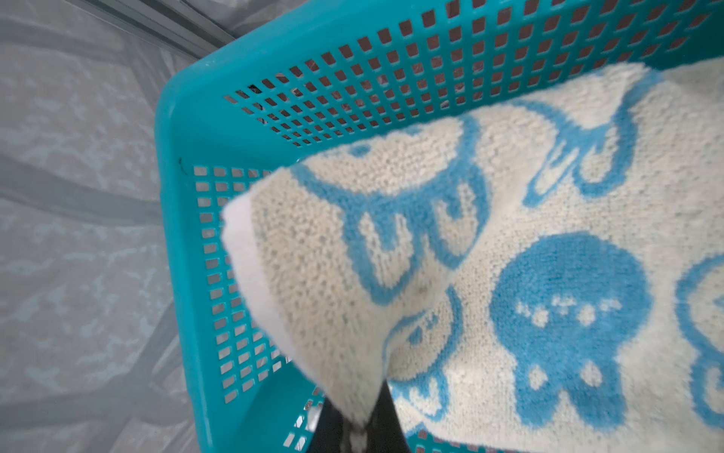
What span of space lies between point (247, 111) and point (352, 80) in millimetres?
81

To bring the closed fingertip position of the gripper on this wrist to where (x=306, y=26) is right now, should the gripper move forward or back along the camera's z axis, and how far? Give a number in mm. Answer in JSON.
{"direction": "forward", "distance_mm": 28}

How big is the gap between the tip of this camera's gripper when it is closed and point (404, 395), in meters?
0.022

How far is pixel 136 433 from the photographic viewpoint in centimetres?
19.8

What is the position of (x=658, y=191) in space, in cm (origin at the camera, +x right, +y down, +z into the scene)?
(8.5, -0.9, 7.3)

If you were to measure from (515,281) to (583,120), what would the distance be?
0.161 feet

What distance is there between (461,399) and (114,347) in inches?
9.57

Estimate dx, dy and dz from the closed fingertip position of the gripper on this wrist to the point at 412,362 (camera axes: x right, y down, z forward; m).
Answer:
(0.020, -0.003, 0.002)

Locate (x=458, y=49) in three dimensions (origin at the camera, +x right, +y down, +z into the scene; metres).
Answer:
(0.052, -0.087, 0.135)

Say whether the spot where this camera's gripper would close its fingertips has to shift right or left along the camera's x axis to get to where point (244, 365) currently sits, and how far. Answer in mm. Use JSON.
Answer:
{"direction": "left", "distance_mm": 91}

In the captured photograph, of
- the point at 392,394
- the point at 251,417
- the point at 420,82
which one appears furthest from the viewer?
the point at 251,417

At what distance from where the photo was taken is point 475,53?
138 mm

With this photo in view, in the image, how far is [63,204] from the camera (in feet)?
0.567

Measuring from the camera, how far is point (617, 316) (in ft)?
0.273

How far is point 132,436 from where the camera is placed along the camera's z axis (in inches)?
7.71

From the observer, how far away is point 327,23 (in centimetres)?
11.9

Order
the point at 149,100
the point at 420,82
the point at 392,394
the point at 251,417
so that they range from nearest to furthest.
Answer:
the point at 392,394 → the point at 420,82 → the point at 251,417 → the point at 149,100

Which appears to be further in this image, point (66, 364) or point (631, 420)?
point (66, 364)

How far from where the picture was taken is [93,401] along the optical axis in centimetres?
17.8

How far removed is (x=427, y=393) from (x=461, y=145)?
0.085 meters

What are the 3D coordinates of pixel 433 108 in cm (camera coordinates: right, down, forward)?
(5.2, -7.8, 18.2)

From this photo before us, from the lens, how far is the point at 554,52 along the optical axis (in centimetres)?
13.6

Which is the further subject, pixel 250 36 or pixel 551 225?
pixel 250 36

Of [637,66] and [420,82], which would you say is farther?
[420,82]

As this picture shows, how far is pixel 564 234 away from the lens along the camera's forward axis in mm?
83
